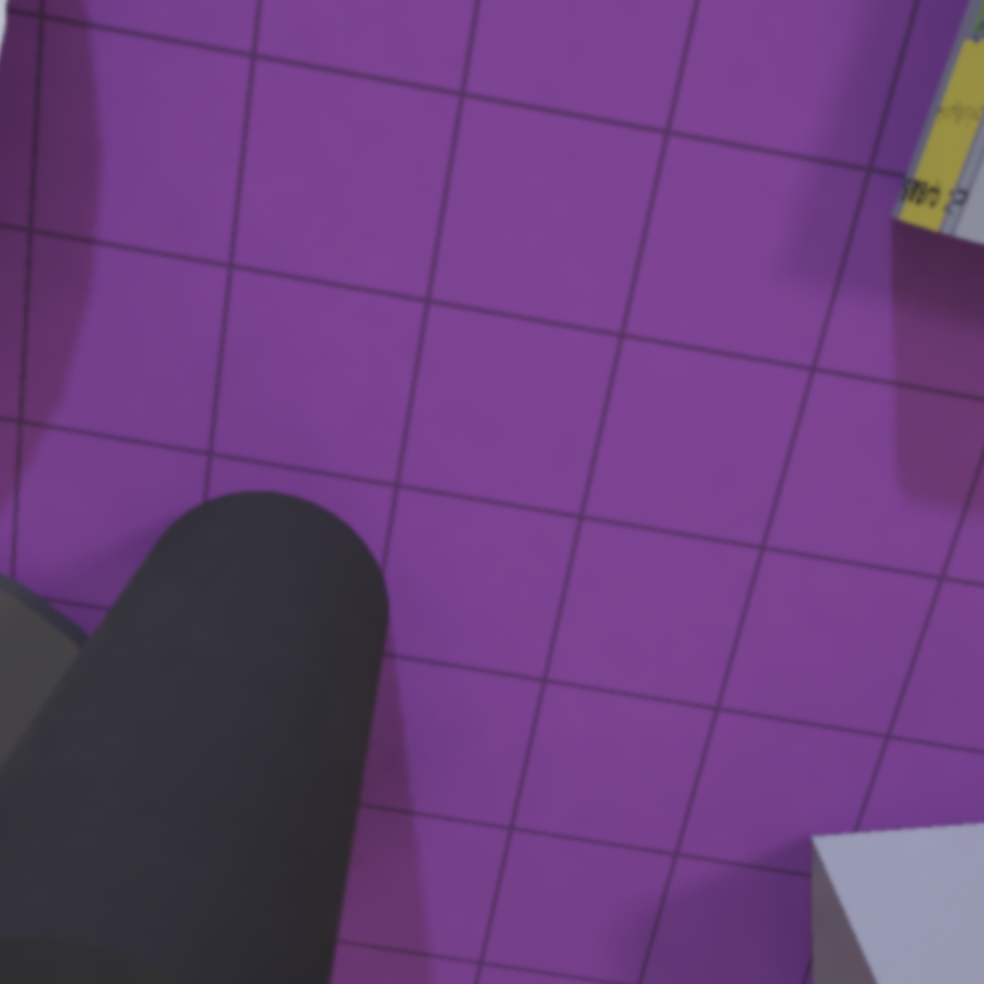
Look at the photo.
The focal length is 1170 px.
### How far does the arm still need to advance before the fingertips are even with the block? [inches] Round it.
2 in.

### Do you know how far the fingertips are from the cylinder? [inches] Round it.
1 in.

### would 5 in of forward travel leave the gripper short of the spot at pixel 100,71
No.

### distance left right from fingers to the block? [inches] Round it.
Right by 3 in.

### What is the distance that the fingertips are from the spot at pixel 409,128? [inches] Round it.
4 in.

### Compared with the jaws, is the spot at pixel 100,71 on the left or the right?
Left.

